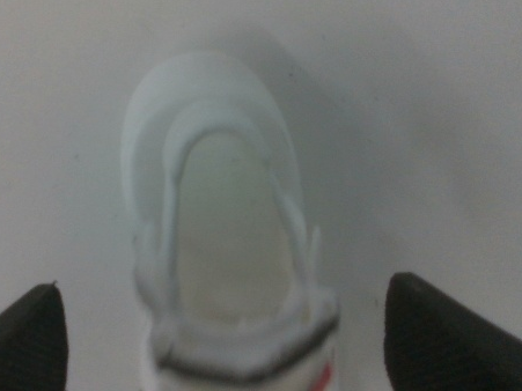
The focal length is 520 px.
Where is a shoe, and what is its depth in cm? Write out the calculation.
Position in the image: (221, 229)
Edge pixels: (134, 234), (303, 216)
Span in pixels = sqrt((303 - 134)**2 + (234 - 216)**2) = 170 px
True span ~ 5.5 cm
Distance from the camera = focal length * true span / span in pixels = 520 * 5.5 / 170 = 16.8 cm
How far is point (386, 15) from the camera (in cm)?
16.2
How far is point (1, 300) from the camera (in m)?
0.168
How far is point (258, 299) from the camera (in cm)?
17.1
